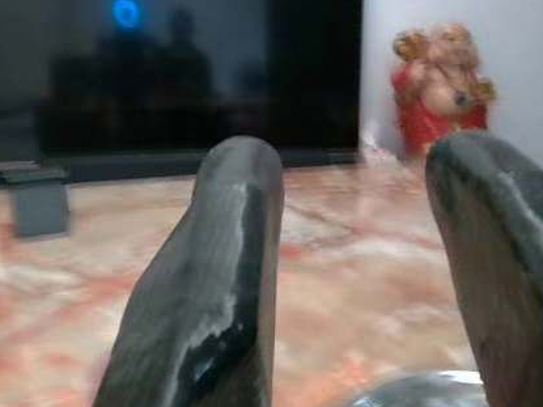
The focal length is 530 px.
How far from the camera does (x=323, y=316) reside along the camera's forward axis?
467mm

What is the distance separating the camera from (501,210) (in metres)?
0.071

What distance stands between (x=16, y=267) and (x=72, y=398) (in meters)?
0.260

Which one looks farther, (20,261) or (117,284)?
(20,261)

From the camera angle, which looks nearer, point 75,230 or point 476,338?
point 476,338

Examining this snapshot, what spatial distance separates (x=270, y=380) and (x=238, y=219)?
22mm

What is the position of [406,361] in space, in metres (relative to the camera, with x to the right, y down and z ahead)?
(0.101, 0.118, 0.399)

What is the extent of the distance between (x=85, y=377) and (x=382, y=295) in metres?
0.268

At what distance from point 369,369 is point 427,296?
13.3cm

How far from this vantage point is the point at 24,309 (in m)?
0.489

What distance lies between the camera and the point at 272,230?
7.7 cm

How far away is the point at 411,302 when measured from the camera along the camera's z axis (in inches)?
19.17

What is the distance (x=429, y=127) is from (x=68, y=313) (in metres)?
1.306

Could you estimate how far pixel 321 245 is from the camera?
0.618 m

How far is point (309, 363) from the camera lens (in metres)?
0.402

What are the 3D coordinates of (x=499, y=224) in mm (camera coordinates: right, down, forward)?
(31, 3, 70)

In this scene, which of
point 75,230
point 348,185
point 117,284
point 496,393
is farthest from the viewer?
point 348,185

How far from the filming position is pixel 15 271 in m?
0.568

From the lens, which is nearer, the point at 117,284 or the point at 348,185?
the point at 117,284

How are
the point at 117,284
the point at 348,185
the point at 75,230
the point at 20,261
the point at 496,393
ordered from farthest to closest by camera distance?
the point at 348,185, the point at 75,230, the point at 20,261, the point at 117,284, the point at 496,393

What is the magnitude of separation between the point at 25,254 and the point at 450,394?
50.4cm

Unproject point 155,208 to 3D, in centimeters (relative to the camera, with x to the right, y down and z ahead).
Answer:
(-17.2, 0.6, 77.0)

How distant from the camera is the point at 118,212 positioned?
754mm
